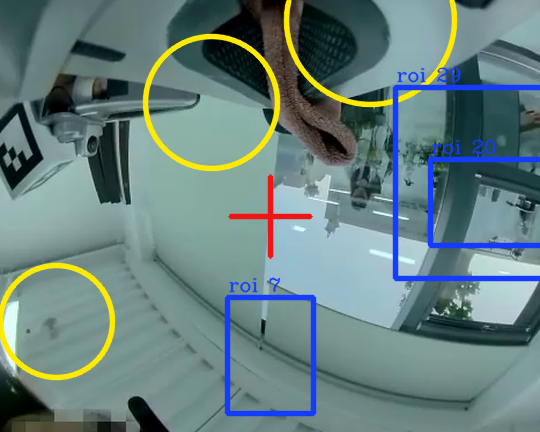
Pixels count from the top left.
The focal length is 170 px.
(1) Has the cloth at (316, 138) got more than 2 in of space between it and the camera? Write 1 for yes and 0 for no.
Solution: 1
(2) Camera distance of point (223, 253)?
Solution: approximately 50.3 in
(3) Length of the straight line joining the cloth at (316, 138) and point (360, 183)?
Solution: approximately 31.7 in
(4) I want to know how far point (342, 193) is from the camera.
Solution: approximately 32.1 in
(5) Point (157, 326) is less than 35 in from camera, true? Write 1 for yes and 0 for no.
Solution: 0
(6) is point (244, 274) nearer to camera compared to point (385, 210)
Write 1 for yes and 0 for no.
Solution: 0
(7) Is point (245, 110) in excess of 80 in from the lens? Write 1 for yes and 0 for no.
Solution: 0
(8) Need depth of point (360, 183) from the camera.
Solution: approximately 30.3 in
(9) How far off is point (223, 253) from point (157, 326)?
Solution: approximately 55.1 in
